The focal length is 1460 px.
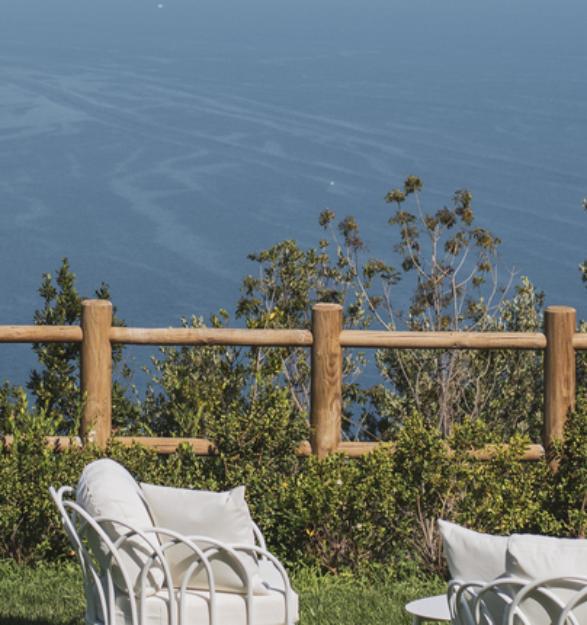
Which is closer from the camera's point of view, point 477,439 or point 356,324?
point 477,439

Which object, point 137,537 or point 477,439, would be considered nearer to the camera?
point 137,537

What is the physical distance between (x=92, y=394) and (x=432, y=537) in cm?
202

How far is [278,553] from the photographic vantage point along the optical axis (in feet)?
26.1

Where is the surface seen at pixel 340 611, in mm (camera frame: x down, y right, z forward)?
(1409, 223, 7105)

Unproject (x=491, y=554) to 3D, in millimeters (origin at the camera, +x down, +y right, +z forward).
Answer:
(867, 715, 5385)

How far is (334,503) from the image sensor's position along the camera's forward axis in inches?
309

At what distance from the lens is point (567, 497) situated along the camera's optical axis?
804 cm

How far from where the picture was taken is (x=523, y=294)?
21452mm

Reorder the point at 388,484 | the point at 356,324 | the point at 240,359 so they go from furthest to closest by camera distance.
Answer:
the point at 356,324 → the point at 240,359 → the point at 388,484

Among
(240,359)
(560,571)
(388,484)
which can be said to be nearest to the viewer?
(560,571)

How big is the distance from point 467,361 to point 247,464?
357 inches

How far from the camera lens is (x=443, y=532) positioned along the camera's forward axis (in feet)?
18.0

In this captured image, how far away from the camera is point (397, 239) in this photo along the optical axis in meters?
72.9

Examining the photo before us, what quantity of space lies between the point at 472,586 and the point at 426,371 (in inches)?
502

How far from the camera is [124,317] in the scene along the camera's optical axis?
202ft

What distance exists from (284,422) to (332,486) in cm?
51

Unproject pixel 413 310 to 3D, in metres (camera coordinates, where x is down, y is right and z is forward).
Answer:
(-0.03, 1.57, 19.24)

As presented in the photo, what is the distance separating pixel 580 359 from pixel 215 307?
47.2m

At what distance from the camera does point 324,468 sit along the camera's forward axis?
8010 millimetres

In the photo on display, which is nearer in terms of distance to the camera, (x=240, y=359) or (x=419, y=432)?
(x=419, y=432)

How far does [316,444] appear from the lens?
27.1 feet

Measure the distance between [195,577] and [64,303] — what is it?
158 inches
